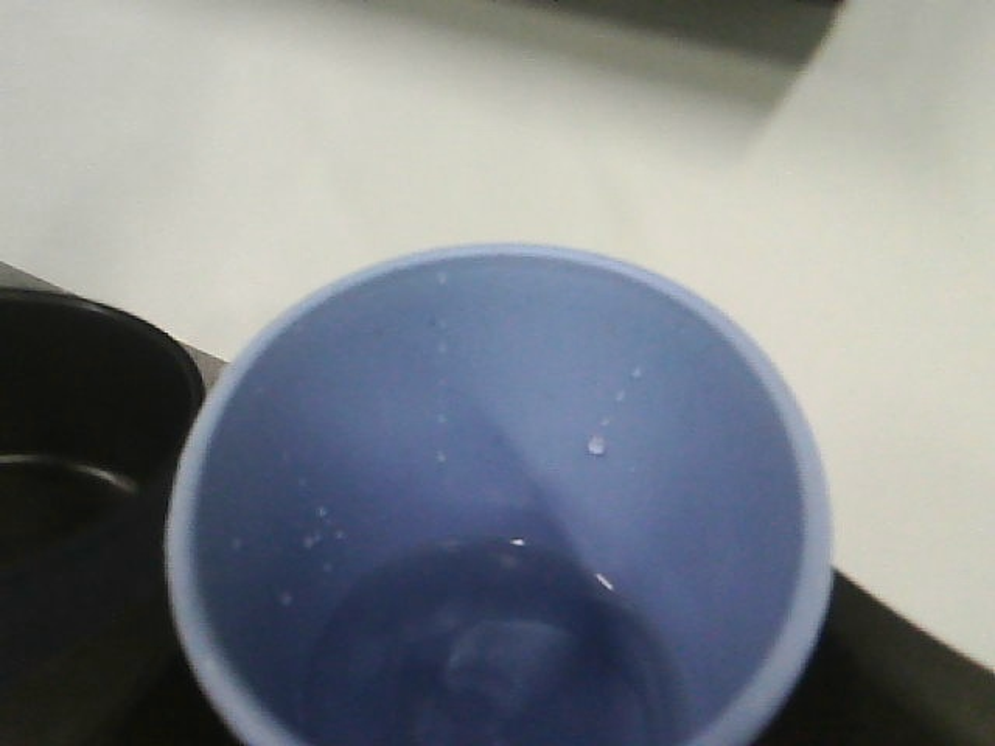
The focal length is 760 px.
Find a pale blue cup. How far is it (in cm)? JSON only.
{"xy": [499, 498], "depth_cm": 14.0}
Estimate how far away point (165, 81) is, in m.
0.50
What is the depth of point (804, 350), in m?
0.40
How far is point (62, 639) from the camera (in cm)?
22.9
